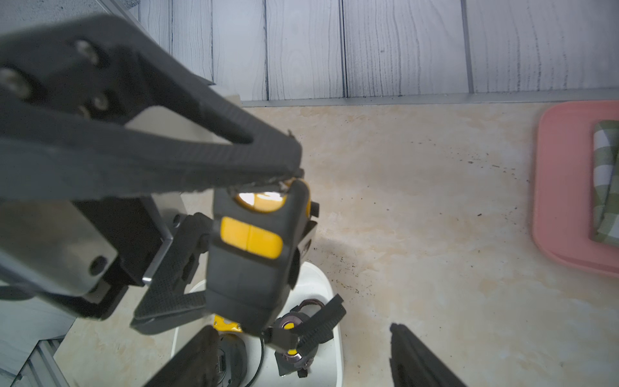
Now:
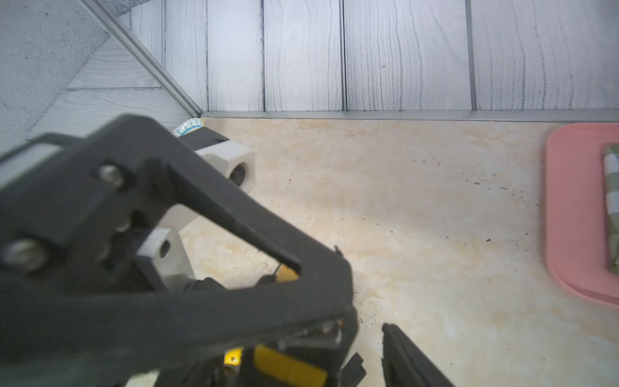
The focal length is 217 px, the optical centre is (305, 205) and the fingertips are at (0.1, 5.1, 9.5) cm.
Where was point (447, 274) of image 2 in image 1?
[438, 247]
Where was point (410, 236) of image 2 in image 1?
[405, 213]
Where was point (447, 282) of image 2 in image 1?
[439, 254]
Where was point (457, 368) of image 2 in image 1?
[445, 331]
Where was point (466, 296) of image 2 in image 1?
[456, 266]
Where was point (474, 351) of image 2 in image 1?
[462, 315]
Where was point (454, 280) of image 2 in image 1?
[446, 253]
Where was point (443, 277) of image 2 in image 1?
[435, 250]
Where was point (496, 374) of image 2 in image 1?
[481, 335]
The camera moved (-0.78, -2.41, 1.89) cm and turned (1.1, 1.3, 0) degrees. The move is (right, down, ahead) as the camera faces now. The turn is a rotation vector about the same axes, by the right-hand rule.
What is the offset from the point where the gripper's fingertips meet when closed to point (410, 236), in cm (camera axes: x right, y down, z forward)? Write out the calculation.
In image 1: (405, 213)
Lens distortion: small, but non-square pixels can throw off triangulation
Estimated depth ≈ 31.5 cm
Right of the camera ≈ 15.2 cm
Down from the camera ≈ 4.1 cm
Offset = (right, down, depth) − fingertips = (15.2, 4.1, 31.5) − (0.1, 5.1, 9.5) = (15.1, -1.0, 22.0) cm
Between the fingers? no
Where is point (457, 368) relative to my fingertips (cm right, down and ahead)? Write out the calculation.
In image 1: (445, 331)
Lens distortion: small
Corrected for the turn = (445, 331) rotated by (-1.1, -1.3, 0) degrees = (440, 335)
Shift in y = 335 − 368 = -33 px
Pixels from centre = 335 − 205 = 130 px
Depth = (focal length × move down − pixels from centre × move ahead) / shift = (217 × (-2.41) − 130 × 1.89) / (-33) = (-522.97 − 245.7) / (-33) = -768.67 / (-33) = 23.3 cm
Right of the camera ≈ 16.4 cm
Down from the camera ≈ 16.3 cm
Offset = (right, down, depth) − fingertips = (16.4, 16.3, 23.3) − (0.1, 5.1, 9.5) = (16.3, 11.2, 13.8) cm
Between the fingers? no
